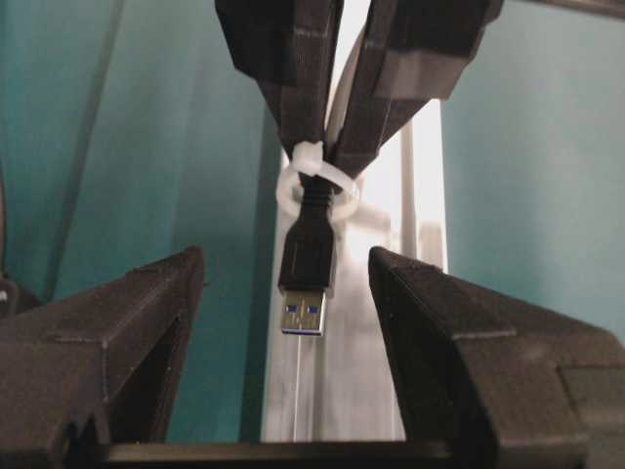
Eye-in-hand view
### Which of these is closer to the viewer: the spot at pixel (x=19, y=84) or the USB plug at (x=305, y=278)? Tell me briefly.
The USB plug at (x=305, y=278), it seems.

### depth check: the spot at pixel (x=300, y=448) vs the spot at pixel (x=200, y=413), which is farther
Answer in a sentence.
The spot at pixel (x=200, y=413) is farther.

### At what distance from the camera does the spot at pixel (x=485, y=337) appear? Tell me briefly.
Roughly 8.5cm.

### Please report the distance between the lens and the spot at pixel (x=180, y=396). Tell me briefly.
Around 21.9cm.

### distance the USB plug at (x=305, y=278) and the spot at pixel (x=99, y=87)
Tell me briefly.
Looks like 16.2cm.

